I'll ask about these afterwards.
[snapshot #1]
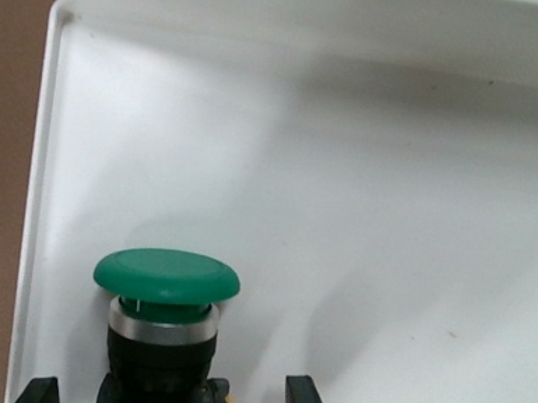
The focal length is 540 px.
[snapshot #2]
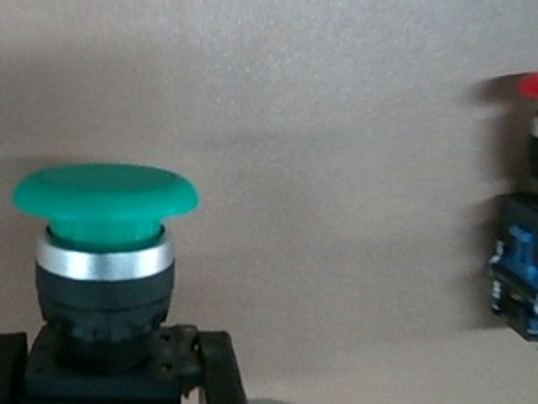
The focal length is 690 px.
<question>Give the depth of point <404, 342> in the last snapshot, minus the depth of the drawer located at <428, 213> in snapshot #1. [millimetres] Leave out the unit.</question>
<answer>57</answer>
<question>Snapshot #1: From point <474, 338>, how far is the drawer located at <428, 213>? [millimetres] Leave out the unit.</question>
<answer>42</answer>
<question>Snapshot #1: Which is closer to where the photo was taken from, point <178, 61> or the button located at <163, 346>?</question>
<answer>button located at <163, 346></answer>
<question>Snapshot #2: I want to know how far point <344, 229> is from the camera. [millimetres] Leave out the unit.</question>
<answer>216</answer>
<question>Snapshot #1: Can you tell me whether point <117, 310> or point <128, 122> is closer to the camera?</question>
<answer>point <117, 310></answer>
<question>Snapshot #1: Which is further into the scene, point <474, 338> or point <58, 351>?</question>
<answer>point <474, 338></answer>
